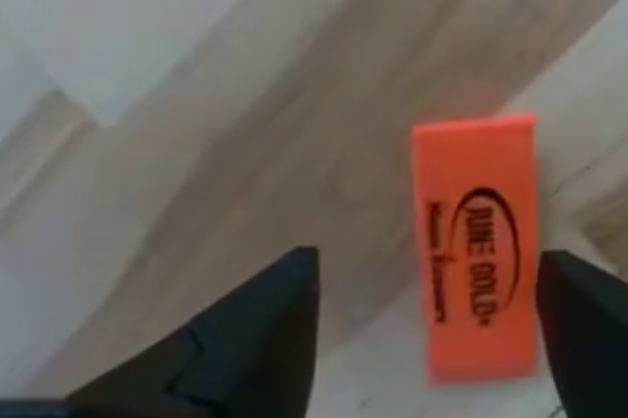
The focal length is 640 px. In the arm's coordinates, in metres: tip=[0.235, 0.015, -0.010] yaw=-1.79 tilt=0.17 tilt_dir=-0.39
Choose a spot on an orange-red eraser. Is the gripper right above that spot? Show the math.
Orange-red eraser: pixel (477, 248)
Spot straight below the gripper: (441, 281)
Gap right in the picture ~ 0.006 m
Gap up in the picture ~ 0.005 m
Picture right, in the arm's axes = (cos(yaw), sin(yaw)) = (cos(-1.79), sin(-1.79)) = (-0.217, -0.976)
Picture up, in the arm's axes = (-sin(yaw), cos(yaw)) = (0.976, -0.217)
Move = gap right * picture right + gap up * picture up = 0.006 * (-0.217, -0.976) + 0.005 * (0.976, -0.217) = (0.004, -0.007) m
New position = tip + move = (0.235, 0.015) + (0.004, -0.007) = (0.239, 0.008) m
Length of the move = sqrt(0.004**2 + (-0.007)**2) = 0.008 m
Lined up (within 0.02 m)? 0.008 < 0.02, so yes
